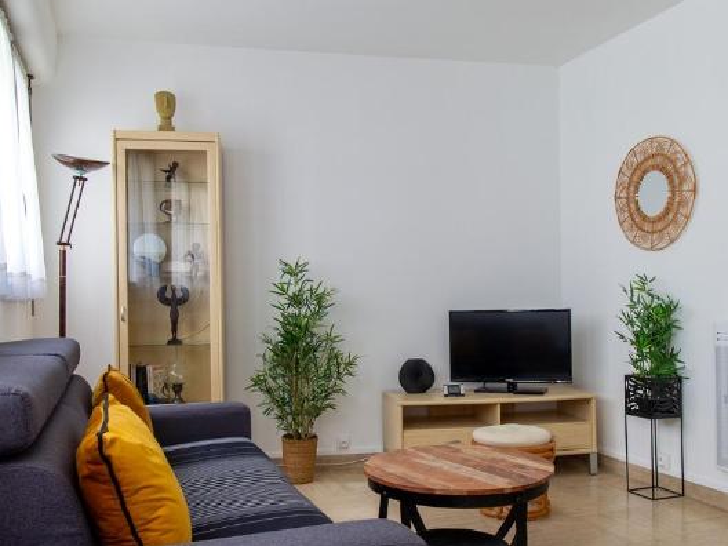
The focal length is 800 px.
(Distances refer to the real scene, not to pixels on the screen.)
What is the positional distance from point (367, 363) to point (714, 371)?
85.0 inches

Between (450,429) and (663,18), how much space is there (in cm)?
270

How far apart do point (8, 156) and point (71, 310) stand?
5.70 feet

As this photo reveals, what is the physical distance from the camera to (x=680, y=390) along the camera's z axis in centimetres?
430

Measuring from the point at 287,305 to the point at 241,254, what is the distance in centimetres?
44

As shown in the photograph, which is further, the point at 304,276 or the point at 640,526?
the point at 304,276

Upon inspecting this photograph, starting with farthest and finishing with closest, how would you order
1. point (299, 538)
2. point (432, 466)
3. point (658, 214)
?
point (658, 214)
point (432, 466)
point (299, 538)

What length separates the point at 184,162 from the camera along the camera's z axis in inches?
191

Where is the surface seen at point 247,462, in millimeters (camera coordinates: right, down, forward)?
(-413, 676, 2843)

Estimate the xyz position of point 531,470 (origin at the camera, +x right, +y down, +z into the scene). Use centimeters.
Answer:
(63, 74, 297)

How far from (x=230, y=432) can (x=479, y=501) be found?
124cm

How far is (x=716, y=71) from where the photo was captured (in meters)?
4.17

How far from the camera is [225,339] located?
16.6ft

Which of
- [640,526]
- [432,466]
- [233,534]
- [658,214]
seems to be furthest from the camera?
[658,214]

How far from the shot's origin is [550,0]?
4382 millimetres

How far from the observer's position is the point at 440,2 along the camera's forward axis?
4.39 metres

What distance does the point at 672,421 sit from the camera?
445 cm

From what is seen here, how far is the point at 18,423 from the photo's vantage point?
4.83 feet

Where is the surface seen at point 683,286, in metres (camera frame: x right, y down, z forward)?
(1.77, 0.07, 4.39)

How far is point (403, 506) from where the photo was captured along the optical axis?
9.68 feet

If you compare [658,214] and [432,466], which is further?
[658,214]

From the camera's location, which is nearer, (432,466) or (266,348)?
(432,466)

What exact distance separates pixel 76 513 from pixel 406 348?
13.0 ft
